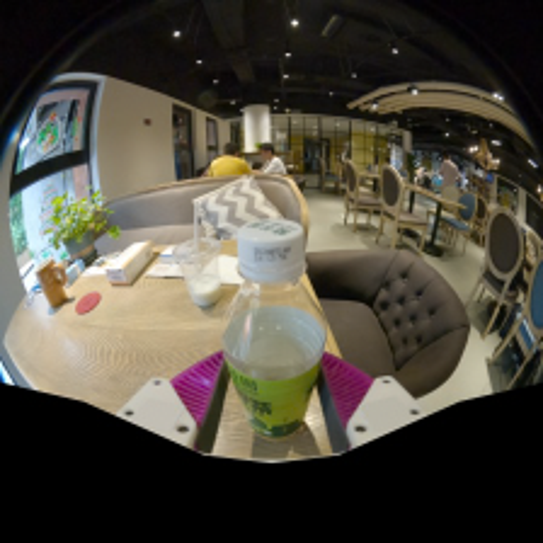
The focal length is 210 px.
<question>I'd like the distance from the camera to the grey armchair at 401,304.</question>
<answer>about 24.1 in</answer>
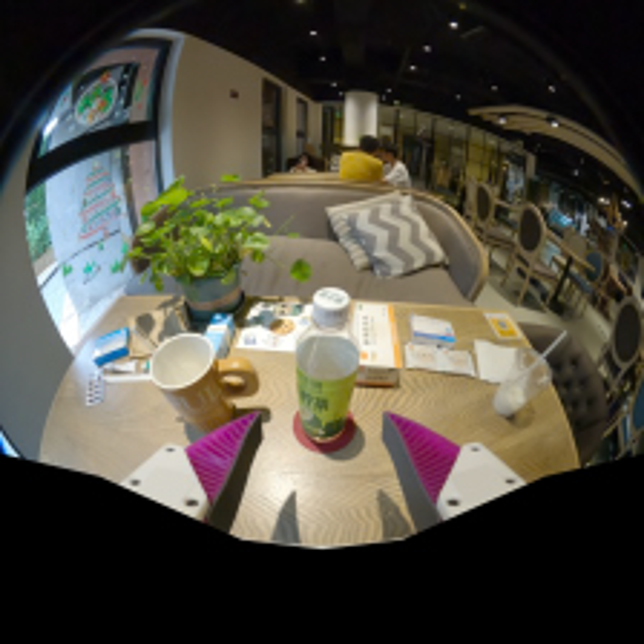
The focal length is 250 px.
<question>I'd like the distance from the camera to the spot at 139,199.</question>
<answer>about 45.1 in</answer>
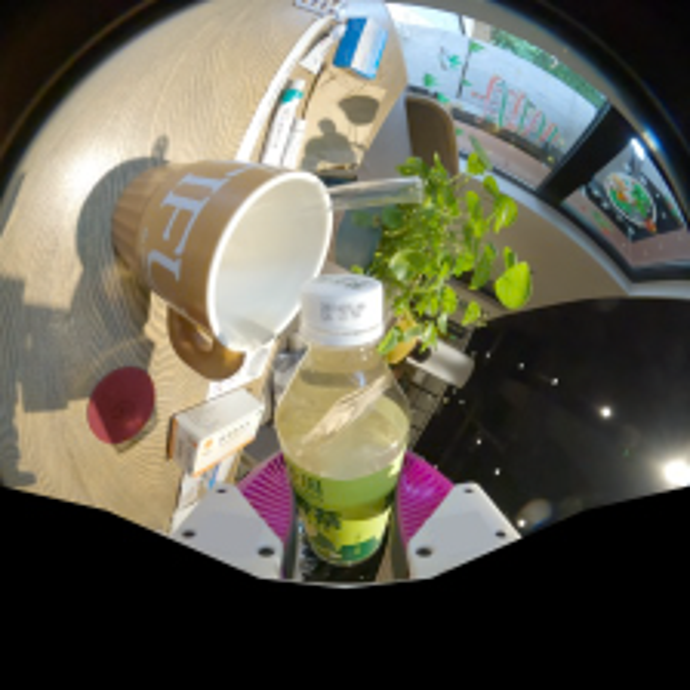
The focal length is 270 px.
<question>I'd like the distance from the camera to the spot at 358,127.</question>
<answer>about 10.0 in</answer>
